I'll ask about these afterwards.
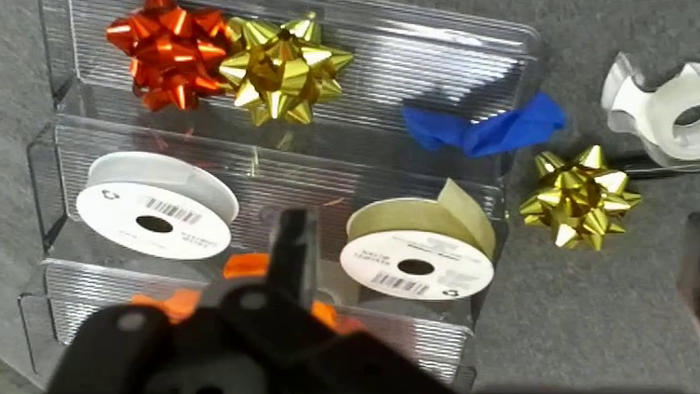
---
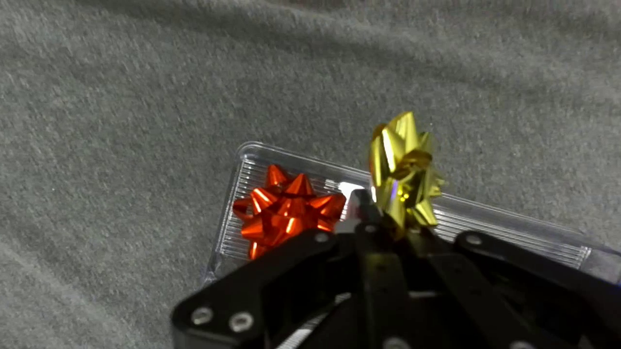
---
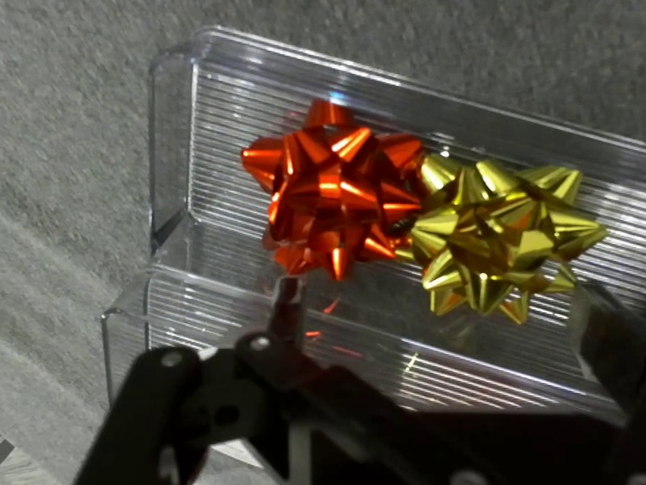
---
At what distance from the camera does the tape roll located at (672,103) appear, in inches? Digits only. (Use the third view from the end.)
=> 13.9
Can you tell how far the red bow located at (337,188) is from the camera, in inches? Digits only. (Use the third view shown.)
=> 6.2
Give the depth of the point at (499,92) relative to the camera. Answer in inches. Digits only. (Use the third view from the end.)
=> 14.7
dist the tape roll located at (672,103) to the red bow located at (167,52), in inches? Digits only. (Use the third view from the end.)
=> 10.5
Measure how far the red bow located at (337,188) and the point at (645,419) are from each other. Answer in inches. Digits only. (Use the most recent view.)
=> 4.0
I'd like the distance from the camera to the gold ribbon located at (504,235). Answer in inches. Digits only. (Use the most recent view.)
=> 6.0
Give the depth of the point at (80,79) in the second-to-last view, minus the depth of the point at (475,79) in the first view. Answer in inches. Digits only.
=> -6.5
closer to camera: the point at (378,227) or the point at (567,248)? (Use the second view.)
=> point at (378,227)
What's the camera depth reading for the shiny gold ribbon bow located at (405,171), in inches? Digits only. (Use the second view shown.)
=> 5.3
